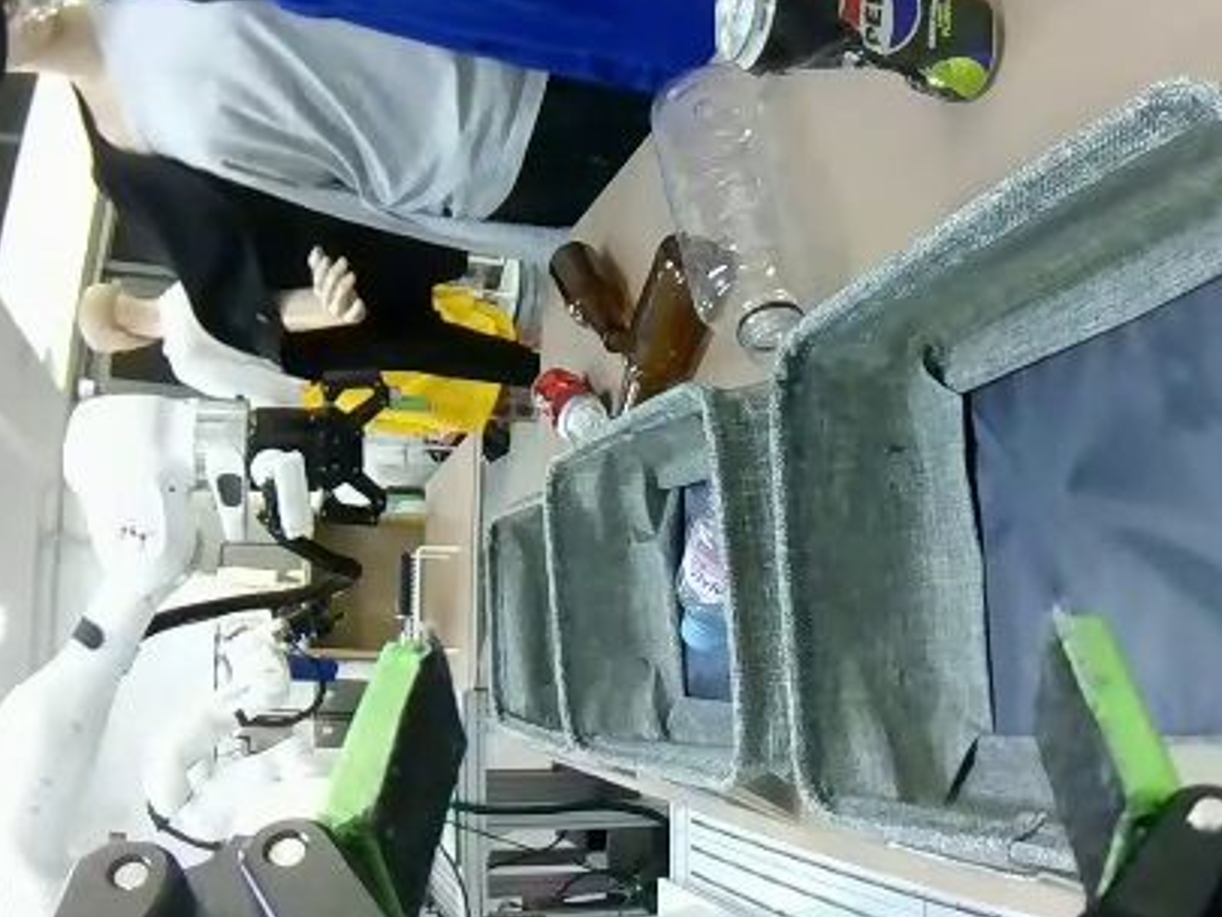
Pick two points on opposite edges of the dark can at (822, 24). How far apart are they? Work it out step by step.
Real size ~ 13.9 cm
Endpoints: (716, 3), (997, 60)
Size in the image = sqrt((997 - 716)**2 + (60 - 3)**2) = 287 px
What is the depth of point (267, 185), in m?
1.198
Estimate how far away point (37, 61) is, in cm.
107.4
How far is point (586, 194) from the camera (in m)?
1.364
